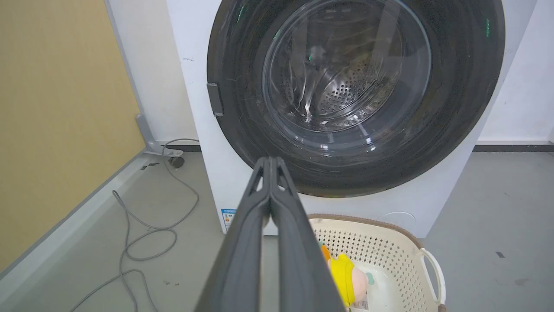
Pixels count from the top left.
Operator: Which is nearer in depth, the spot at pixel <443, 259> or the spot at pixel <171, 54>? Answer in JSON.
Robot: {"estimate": "spot at pixel <443, 259>"}
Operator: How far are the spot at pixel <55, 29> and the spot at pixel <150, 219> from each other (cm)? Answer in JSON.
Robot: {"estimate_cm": 70.5}
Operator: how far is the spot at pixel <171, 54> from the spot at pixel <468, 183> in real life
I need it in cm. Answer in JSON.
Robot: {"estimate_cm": 135.2}
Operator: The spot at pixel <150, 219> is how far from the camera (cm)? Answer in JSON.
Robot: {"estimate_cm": 79.3}
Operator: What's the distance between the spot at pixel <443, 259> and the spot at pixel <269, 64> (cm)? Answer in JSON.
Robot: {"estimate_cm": 71.1}
